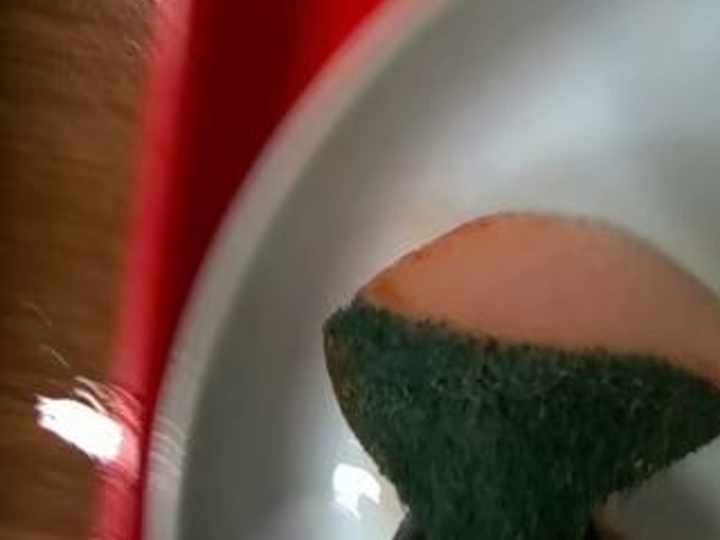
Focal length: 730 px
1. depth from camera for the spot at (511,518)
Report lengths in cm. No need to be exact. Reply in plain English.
The camera is separated from the spot at (511,518) by 7 cm.
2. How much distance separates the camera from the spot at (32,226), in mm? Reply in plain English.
From the viewpoint of this photo, the spot at (32,226) is 113 mm away.
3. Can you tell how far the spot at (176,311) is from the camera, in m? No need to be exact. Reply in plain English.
Along the camera's viewing axis, the spot at (176,311) is 0.10 m out.
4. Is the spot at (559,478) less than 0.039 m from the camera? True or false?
False.
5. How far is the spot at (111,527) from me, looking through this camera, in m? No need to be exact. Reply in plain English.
Along the camera's viewing axis, the spot at (111,527) is 0.12 m out.
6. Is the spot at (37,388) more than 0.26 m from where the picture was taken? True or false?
False.
